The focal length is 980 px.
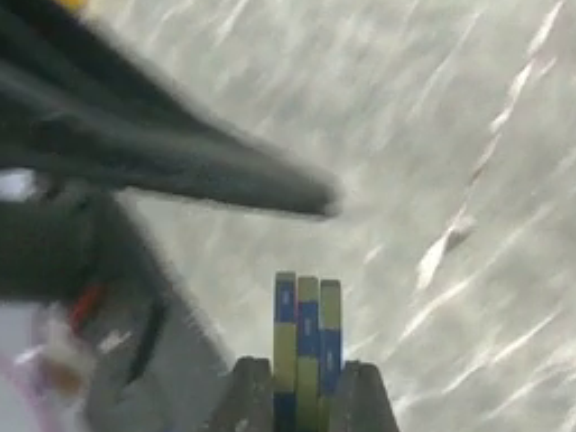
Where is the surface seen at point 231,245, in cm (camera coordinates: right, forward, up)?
(-2.5, 46.2, -1.4)

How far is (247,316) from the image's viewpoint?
1.458 feet

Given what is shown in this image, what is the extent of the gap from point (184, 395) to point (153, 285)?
6.5 cm

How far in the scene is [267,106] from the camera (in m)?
0.443

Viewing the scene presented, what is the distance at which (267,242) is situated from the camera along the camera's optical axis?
1.423 feet

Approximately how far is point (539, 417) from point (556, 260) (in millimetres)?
49

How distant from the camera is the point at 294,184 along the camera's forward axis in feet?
0.536

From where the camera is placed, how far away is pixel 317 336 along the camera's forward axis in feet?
0.471

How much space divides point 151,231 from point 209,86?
9.2 cm

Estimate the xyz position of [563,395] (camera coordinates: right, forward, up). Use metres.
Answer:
(0.084, 0.289, -0.055)

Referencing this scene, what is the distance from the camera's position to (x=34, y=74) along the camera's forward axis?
0.534 feet

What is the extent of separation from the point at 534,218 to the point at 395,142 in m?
0.077

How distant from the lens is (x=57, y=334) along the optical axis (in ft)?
2.028

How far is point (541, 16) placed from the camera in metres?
0.310

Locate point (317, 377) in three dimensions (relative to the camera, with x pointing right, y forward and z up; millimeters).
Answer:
(4, 135, -23)

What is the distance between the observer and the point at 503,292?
313 mm
